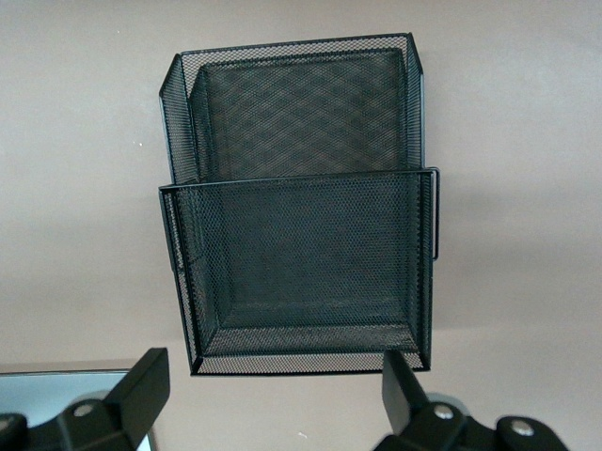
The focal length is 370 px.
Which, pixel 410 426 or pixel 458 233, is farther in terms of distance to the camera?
pixel 458 233

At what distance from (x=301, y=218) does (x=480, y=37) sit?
0.998 ft

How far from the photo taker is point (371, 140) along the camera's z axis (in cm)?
45.7

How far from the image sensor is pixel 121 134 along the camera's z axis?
477mm

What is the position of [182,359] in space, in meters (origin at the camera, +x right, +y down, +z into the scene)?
(-0.183, 0.201, 0.548)

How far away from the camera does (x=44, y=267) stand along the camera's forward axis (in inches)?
20.74

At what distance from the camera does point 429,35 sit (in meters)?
0.427

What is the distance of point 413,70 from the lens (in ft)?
1.145

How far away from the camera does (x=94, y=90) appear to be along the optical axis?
466 mm

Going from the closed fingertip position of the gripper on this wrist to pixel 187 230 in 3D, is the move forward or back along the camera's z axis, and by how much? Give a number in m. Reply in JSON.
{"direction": "forward", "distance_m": 0.215}

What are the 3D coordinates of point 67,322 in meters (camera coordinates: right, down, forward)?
(-0.357, 0.145, 0.546)

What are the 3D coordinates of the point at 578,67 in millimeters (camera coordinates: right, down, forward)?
(324, -188, 424)

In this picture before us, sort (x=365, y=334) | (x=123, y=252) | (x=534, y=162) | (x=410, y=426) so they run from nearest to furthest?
(x=410, y=426)
(x=365, y=334)
(x=534, y=162)
(x=123, y=252)

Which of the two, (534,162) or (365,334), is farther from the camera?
(534,162)

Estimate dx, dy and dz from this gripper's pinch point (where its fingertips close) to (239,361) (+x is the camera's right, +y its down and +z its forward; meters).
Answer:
(-0.057, 0.083, 0.223)

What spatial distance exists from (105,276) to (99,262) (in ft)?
0.074

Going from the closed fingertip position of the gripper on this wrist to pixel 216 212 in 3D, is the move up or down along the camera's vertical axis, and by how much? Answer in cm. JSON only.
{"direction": "up", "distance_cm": 7.8}

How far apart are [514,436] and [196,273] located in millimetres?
349

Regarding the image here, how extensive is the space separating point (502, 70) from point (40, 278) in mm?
685

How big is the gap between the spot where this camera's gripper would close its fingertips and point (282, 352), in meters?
0.240

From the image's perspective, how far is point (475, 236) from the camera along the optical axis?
0.476m

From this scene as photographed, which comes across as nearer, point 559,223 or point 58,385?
point 559,223

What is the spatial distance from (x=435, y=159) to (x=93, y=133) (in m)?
0.446

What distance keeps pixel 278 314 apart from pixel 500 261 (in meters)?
0.307

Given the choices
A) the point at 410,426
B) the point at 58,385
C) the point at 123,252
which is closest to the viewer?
the point at 410,426

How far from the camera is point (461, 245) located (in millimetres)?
480

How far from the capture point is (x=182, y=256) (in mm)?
369
